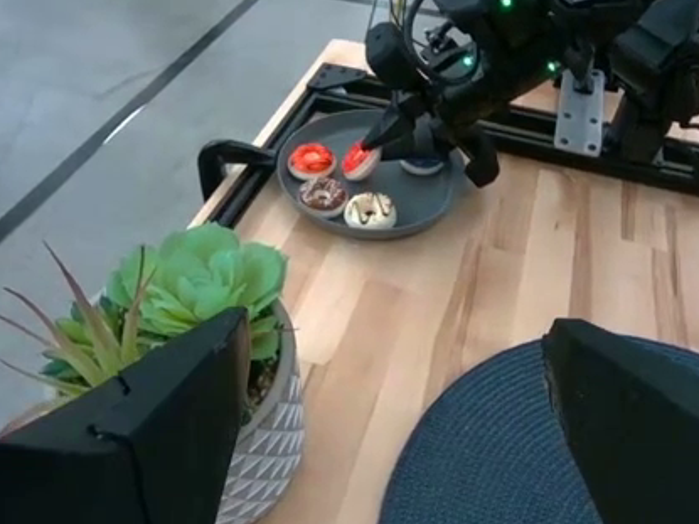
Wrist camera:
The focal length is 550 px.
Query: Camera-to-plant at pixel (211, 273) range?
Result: 11.7 in
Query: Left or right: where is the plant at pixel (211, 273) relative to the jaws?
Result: left
